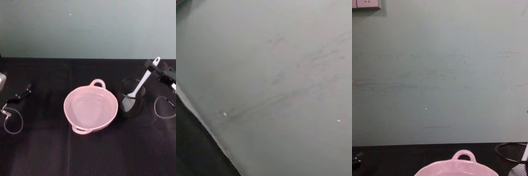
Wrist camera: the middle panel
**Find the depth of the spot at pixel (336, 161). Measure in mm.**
Roughly 808 mm from the viewpoint.

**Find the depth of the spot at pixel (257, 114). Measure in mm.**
Roughly 882 mm from the viewpoint.

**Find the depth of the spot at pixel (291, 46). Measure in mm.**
Roughly 744 mm from the viewpoint.

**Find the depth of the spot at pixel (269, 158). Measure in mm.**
Roughly 931 mm from the viewpoint.

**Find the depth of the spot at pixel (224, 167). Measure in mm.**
Roughly 976 mm from the viewpoint.

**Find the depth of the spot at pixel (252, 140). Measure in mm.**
Roughly 935 mm from the viewpoint.

